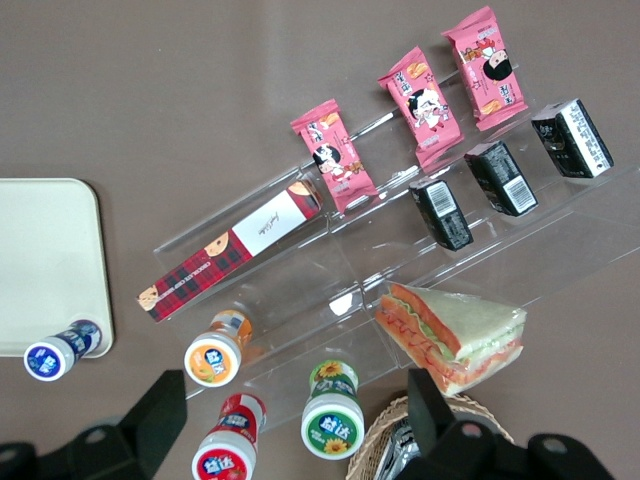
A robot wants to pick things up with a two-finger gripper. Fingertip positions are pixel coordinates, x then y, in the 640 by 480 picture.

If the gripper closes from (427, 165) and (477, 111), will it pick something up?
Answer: No

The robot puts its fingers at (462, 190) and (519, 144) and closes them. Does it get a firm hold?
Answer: Yes

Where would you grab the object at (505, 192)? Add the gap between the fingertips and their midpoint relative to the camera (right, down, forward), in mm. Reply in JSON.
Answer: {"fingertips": [[497, 134], [509, 220]], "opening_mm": 90, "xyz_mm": [184, -64, 394]}

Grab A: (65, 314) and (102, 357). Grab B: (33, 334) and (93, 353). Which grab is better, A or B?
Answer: B

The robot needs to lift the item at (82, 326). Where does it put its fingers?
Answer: [[44, 328], [79, 372]]

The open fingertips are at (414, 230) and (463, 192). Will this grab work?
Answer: Yes

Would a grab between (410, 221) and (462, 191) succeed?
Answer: Yes

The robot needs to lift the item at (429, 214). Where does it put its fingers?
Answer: [[416, 223], [462, 200]]

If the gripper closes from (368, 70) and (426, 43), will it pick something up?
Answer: No

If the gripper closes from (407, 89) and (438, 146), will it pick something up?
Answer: No

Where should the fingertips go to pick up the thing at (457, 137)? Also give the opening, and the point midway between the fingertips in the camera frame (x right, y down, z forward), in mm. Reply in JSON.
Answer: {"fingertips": [[388, 120], [446, 95]], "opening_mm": 73, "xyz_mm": [111, -158, 458]}

